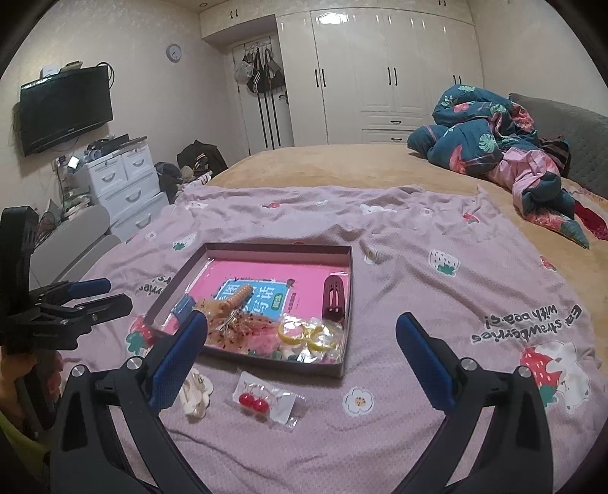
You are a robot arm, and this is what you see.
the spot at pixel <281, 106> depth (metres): 2.78
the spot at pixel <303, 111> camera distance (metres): 2.31
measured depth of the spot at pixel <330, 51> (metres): 1.83
